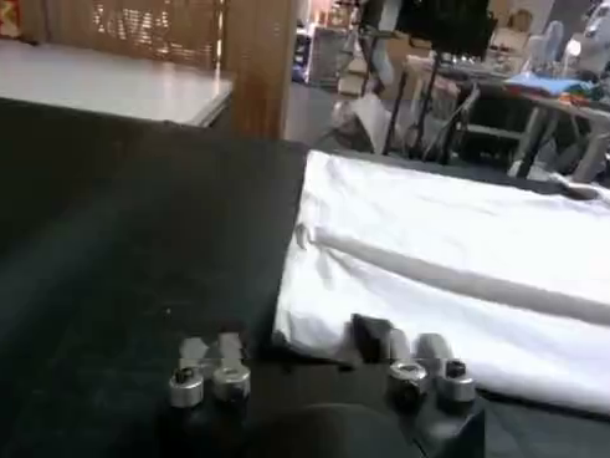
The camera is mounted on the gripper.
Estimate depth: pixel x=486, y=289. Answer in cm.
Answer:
28.0 cm or so.
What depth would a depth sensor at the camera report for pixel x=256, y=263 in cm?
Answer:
That's 28.8 cm.
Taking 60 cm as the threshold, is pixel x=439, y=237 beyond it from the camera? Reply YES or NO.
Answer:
NO
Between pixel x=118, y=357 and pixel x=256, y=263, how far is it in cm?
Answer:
11.6 cm
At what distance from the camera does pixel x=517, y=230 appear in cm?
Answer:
Estimated at 39.8 cm.
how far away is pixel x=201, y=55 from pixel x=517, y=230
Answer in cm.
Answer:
98.7 cm or so.
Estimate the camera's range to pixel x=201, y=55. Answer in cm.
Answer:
111.2 cm, roughly.
